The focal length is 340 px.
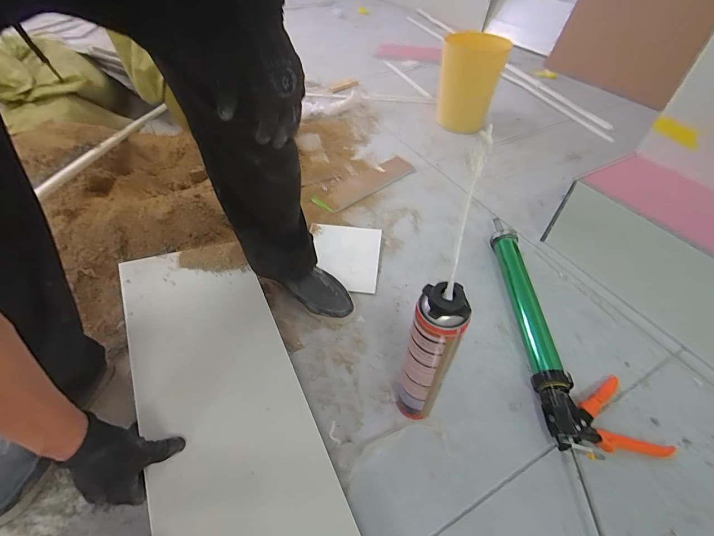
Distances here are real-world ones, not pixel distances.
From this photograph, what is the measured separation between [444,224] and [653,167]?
44.9 cm

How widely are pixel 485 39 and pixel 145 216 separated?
1139 mm

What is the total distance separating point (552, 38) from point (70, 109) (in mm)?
1843

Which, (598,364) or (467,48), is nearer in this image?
(598,364)

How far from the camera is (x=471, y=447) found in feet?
1.771

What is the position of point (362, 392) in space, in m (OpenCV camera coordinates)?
(0.011, 0.223, 0.614)

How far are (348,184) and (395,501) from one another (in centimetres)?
79.5

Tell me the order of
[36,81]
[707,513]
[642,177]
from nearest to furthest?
[707,513], [642,177], [36,81]

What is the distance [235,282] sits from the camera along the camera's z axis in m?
0.656

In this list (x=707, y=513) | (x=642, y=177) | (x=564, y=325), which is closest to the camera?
(x=707, y=513)

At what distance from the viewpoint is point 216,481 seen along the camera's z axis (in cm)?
44.4

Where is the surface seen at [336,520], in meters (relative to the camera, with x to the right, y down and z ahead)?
(-0.026, 0.324, 0.440)

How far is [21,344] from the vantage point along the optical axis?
0.305m

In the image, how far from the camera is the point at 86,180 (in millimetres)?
857

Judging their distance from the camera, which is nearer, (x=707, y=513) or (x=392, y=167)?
(x=707, y=513)

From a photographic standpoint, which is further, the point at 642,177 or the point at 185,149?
the point at 185,149

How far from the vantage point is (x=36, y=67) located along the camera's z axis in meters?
0.979

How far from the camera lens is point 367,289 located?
754mm

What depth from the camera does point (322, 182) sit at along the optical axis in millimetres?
1009

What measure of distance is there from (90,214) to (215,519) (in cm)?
69.9

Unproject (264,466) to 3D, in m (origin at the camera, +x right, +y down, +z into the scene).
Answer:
(-0.127, 0.271, 0.468)

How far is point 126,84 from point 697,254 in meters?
1.848

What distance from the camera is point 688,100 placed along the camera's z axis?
2.103 feet
